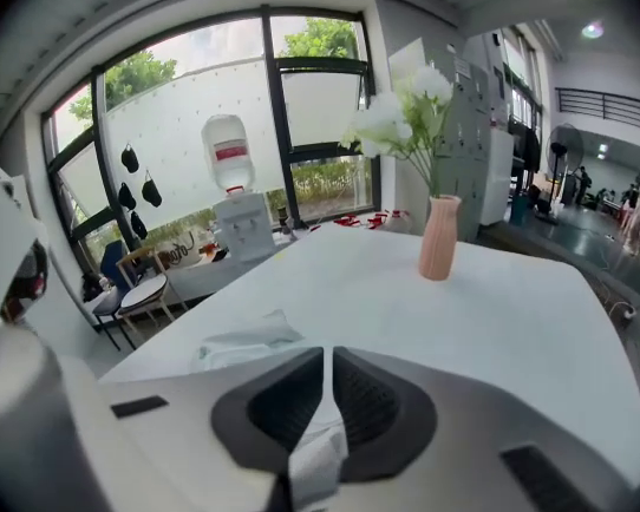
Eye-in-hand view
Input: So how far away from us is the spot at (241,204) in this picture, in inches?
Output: 39.4 in
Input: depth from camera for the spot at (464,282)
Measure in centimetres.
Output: 24.6 cm
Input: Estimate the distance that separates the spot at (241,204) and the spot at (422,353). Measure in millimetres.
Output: 1102 mm
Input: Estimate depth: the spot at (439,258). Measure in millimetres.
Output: 247 mm
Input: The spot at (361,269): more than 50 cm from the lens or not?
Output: no
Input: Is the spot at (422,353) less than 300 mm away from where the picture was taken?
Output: yes
